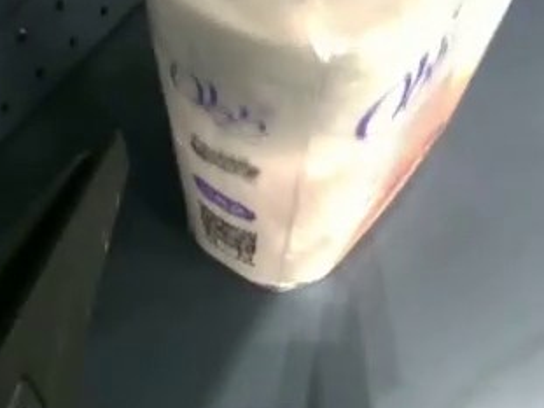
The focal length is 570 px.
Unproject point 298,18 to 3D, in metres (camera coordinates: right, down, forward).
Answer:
(0.005, -0.035, 0.105)

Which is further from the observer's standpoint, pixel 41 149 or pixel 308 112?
pixel 41 149

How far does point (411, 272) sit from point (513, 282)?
0.043 m

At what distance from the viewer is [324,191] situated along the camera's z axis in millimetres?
161

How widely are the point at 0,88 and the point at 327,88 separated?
21.4 centimetres

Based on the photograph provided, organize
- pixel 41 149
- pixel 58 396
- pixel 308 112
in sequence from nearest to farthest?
pixel 58 396 → pixel 308 112 → pixel 41 149

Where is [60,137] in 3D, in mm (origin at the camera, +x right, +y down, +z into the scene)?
(-106, -34, 295)

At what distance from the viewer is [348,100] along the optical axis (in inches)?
4.82

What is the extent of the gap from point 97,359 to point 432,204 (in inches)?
6.30

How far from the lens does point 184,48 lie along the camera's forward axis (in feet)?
0.406

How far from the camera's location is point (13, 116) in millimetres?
291

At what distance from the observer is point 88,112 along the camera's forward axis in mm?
302

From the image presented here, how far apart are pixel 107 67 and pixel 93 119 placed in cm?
3.5

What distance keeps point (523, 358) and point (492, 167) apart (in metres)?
0.090

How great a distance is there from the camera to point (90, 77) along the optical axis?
1.025 feet

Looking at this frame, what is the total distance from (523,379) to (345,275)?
3.21 inches

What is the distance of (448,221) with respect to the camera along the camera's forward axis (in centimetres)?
25.9

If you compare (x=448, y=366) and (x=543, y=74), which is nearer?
(x=448, y=366)

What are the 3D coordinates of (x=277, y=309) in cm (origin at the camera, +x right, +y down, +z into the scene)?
(0.3, 4.4, 24.5)

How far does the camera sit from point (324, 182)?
0.155m

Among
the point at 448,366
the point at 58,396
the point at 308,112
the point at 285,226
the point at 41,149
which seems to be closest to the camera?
the point at 58,396

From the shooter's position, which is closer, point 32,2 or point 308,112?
point 308,112

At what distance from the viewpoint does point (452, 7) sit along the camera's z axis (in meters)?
0.127
